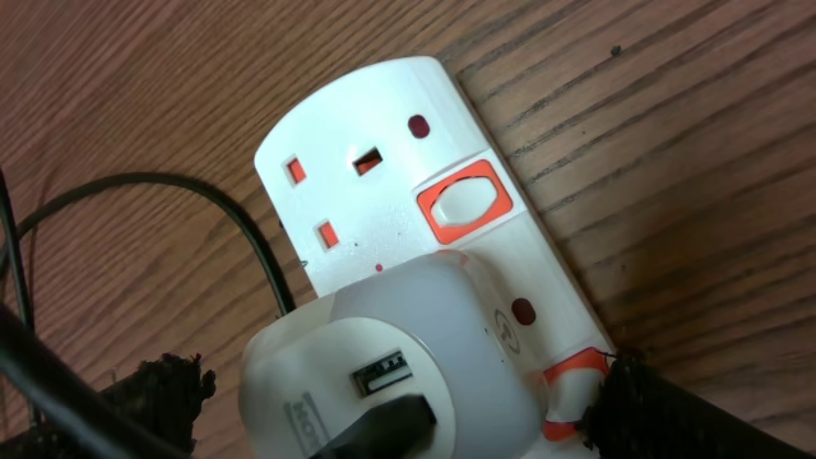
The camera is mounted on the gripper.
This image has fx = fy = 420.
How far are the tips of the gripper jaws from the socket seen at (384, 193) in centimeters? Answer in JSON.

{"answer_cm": 4.8}

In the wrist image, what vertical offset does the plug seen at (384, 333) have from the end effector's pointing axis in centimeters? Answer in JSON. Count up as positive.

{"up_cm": 2.0}

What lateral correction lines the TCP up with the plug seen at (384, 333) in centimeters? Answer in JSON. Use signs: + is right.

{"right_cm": -0.3}

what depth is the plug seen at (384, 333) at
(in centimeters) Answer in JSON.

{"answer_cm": 7.8}

